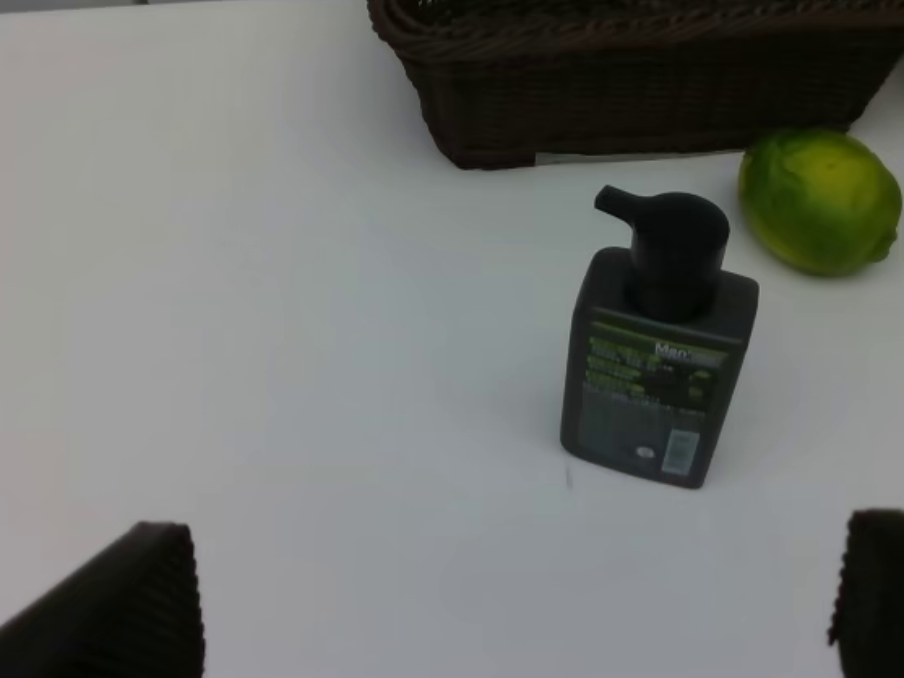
Q: Ranking the objects by how close they appear to the image's bottom edge, closest first, does the dark bottle at pixel (x=661, y=318) rank above the green citrus?
A: yes
Q: If I tell you to grab whichever is farther right in the image, which do you take, the dark bottle at pixel (x=661, y=318) or the green citrus?
A: the green citrus
Q: Would taping a card over the left half of the image leave the green citrus mostly uncovered?
A: yes
Q: If a printer prints this photo starting from its bottom edge, which of the green citrus or the dark bottle at pixel (x=661, y=318) gets printed first?
A: the dark bottle
